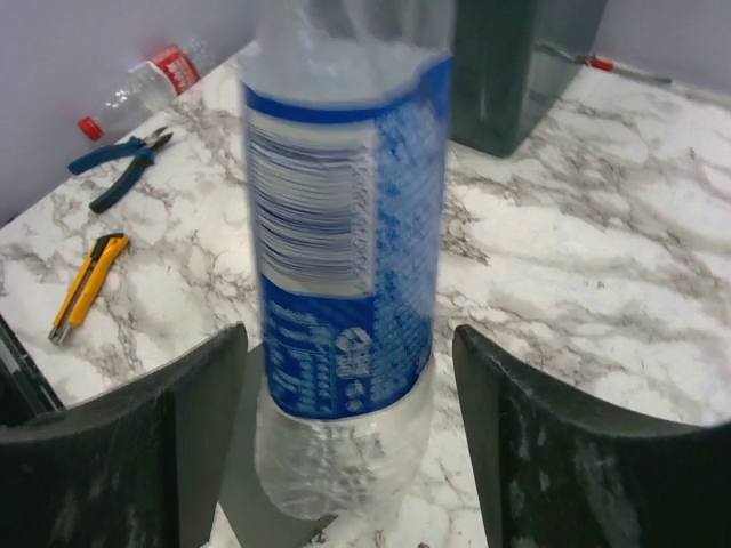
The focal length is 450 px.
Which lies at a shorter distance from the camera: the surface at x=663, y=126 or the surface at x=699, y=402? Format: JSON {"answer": "surface at x=699, y=402"}
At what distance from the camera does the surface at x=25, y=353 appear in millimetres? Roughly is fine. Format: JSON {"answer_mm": 483}
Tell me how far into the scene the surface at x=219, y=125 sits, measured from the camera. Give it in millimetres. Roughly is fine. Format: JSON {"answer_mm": 631}
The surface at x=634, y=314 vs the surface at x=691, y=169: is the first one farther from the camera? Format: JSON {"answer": false}
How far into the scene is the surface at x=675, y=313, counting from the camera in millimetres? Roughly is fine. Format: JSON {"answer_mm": 390}
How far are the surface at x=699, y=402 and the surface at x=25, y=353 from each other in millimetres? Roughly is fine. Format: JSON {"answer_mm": 651}
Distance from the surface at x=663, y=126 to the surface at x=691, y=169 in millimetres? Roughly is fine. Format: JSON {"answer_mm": 69}
